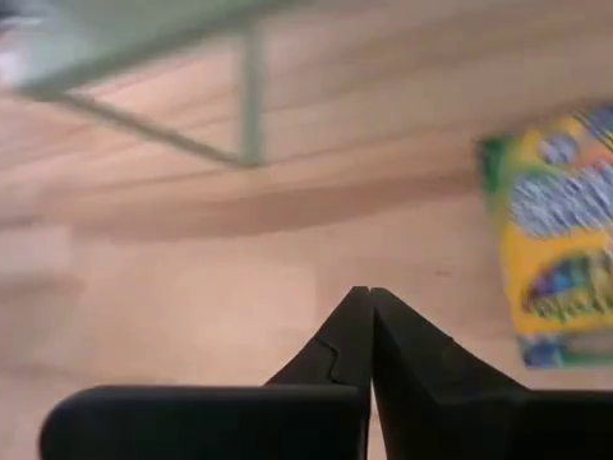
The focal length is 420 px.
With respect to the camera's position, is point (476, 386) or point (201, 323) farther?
point (201, 323)

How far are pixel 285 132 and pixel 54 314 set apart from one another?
0.30 metres

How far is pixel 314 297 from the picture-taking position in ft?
0.90

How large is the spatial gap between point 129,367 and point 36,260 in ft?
0.57

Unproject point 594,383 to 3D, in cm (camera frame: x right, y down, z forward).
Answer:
(14.0, 7.5, 18.9)

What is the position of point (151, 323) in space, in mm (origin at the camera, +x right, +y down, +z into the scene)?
(-127, 77, 348)

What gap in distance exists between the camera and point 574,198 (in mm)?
181

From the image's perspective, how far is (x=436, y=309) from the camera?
9.13 inches

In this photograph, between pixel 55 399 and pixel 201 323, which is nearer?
pixel 201 323

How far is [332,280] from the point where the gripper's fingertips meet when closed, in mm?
160

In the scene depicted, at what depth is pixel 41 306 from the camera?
0.43 m

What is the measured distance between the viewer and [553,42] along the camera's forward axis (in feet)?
0.69

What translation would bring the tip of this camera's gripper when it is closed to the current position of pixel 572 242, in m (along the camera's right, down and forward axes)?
(0.103, -0.014, 0.072)

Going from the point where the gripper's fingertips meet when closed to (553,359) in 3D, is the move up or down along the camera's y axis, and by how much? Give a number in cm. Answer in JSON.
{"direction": "down", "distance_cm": 4.6}

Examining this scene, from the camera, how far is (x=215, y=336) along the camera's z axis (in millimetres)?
313

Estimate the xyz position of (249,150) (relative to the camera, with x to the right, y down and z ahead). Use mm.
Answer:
(-41, -59, 311)

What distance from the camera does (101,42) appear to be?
0.15m

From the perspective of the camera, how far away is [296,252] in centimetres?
28.3

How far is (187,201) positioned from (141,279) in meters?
0.08

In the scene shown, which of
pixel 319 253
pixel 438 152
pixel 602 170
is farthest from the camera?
pixel 319 253

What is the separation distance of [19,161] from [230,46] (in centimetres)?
30.0

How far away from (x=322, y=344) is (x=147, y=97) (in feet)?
1.19

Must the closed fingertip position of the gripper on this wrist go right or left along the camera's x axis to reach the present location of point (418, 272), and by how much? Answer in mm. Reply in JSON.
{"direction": "right", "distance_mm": 47}

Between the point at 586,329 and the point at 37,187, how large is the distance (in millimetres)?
499

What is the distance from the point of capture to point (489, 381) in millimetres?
57

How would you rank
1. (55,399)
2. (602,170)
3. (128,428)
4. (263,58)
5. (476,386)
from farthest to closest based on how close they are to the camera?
(55,399), (263,58), (602,170), (476,386), (128,428)

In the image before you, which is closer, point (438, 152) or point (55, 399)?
point (438, 152)
